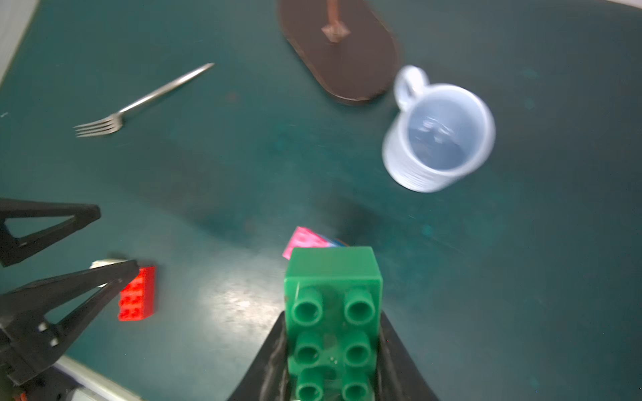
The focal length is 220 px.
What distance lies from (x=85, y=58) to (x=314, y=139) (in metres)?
0.439

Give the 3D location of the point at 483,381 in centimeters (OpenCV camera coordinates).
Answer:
(19.9, 21.7, 28.2)

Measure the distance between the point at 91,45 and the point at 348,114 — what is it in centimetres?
47.6

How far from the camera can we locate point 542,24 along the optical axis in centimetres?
32.8

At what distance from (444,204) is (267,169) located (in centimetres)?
25.8

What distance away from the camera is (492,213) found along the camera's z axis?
0.305m

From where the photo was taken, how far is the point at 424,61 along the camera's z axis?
33.8cm

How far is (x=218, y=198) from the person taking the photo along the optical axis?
13.49 inches

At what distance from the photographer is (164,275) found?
33.5 centimetres

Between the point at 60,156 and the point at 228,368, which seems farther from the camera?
the point at 60,156

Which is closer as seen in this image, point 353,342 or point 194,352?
point 353,342

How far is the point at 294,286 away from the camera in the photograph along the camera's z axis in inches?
2.74

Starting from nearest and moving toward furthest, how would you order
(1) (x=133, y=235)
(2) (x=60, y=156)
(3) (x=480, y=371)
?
(3) (x=480, y=371), (1) (x=133, y=235), (2) (x=60, y=156)

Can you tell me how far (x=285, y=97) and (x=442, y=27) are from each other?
260 mm

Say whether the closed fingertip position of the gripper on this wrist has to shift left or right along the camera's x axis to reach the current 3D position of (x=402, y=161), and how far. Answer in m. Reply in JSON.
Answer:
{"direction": "right", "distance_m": 0.088}

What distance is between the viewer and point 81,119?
1.257 feet

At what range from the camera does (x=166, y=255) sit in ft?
1.113

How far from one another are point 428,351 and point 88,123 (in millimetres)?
622

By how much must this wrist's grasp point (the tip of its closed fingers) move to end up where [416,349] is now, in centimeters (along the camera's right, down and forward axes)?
(11.9, 13.5, 19.8)

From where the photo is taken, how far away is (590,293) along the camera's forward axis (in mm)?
283

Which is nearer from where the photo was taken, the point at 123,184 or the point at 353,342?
the point at 353,342

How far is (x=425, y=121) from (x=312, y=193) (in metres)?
0.185

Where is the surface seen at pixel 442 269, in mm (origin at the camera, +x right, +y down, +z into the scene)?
(157, 90, 302)

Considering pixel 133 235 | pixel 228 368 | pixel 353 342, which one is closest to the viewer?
pixel 353 342

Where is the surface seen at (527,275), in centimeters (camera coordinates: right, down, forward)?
(26.3, 9.5, 29.2)

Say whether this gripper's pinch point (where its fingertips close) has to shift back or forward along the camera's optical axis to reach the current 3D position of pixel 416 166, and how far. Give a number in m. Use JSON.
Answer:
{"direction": "forward", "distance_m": 0.140}

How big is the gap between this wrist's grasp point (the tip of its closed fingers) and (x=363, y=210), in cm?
23.4
